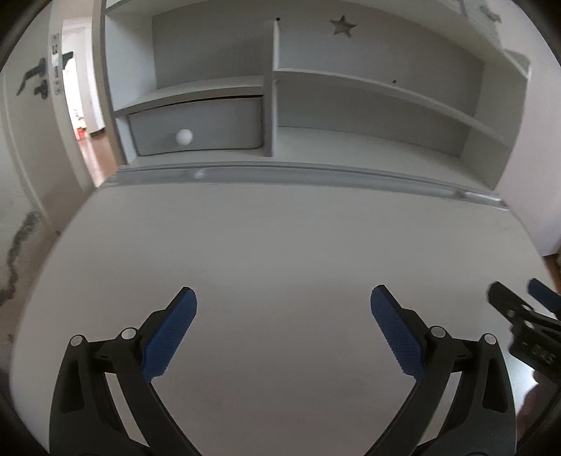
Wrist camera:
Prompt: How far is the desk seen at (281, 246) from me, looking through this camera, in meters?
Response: Looks like 0.201m.

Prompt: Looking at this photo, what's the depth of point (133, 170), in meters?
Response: Approximately 0.299m.

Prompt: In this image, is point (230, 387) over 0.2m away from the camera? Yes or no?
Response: No.

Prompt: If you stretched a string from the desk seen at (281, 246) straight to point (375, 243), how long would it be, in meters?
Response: That's roughly 0.096m.

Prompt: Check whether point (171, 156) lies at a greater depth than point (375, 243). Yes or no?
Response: Yes.

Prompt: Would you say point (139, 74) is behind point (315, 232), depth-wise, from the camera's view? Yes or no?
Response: Yes.

